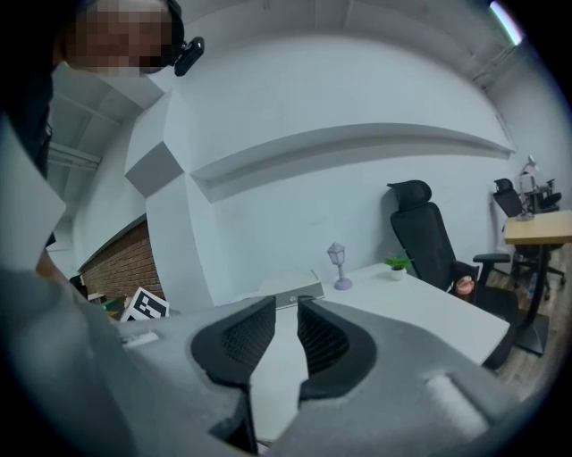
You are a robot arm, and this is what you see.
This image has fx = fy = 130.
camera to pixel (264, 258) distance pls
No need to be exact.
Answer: 30 in
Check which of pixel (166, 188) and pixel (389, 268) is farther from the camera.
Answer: pixel (166, 188)
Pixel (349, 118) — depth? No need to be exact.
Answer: 22 in
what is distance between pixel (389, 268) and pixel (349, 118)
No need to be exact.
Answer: 31 in
